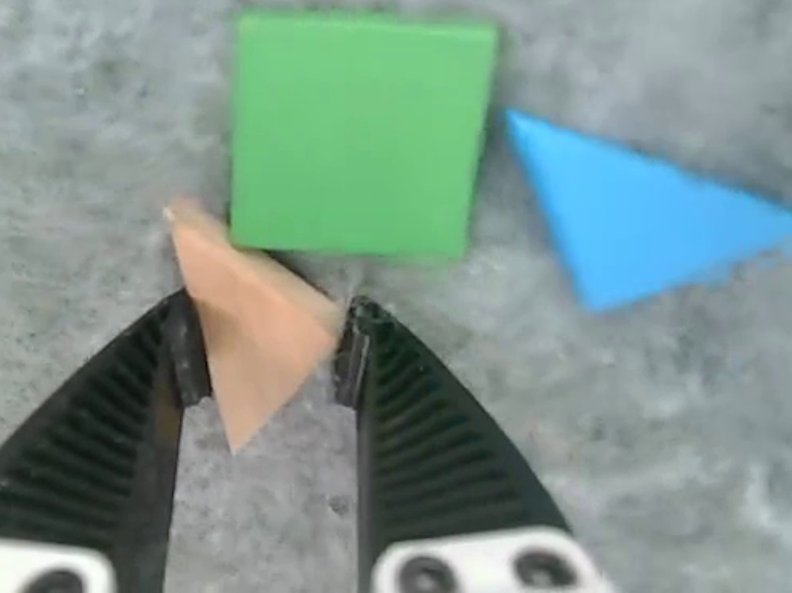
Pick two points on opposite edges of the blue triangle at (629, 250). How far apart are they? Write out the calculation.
Real span: about 2.4 cm
Endpoints: (610, 307), (661, 160)
Span in pixels = sqrt((661 - 610)^2 + (307 - 160)^2) = 156 px
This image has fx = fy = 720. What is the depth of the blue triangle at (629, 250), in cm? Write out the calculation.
Depth = focal length * real span / span in pixels = 720 * 2.4 / 156 = 11.1 cm
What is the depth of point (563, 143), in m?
0.104
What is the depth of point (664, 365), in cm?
12.7
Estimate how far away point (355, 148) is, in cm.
10.8
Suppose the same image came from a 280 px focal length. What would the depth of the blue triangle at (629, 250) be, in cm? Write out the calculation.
Depth = focal length * real span / span in pixels = 280 * 2.4 / 156 = 4.3 cm
